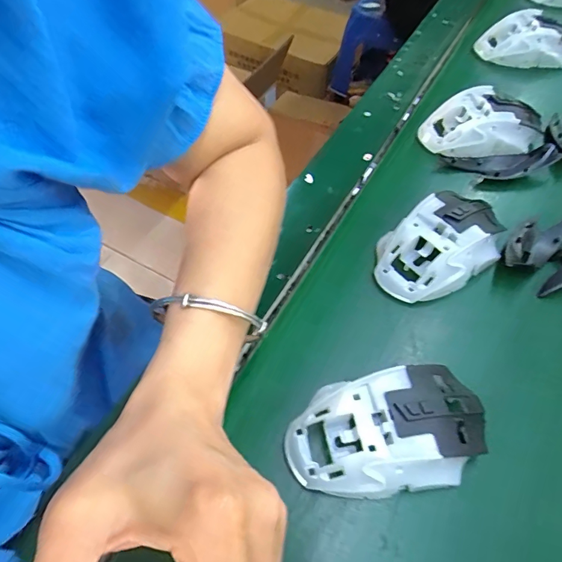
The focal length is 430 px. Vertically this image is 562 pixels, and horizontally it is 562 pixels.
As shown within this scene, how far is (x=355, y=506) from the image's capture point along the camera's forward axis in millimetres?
241

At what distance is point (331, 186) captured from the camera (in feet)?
1.22

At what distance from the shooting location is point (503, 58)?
477mm

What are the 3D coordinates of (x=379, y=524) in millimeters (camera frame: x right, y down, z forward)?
(55, 134, 235)

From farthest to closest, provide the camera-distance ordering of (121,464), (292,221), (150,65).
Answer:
(292,221) → (150,65) → (121,464)

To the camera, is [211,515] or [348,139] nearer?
[211,515]

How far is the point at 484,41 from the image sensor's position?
503 millimetres

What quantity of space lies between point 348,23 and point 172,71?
117.2 cm

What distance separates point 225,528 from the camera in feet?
0.46

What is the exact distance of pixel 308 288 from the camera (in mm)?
356

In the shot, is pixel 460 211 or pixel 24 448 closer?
pixel 24 448

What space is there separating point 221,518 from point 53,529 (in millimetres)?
57

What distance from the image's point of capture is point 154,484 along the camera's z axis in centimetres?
15.3

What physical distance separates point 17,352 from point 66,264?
0.04 m

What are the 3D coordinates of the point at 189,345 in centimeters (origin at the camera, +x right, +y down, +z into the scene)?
(-4.7, 3.3, 21.9)

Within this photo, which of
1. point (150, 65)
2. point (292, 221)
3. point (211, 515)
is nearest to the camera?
point (211, 515)

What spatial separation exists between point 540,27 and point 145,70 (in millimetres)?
478

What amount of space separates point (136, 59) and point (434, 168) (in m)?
0.29

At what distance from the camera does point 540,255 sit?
1.064 ft

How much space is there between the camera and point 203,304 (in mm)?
230

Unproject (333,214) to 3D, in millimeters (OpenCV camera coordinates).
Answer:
(43, -55, 353)

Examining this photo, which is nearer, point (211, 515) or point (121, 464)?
point (211, 515)

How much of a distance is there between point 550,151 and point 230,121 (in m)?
0.29
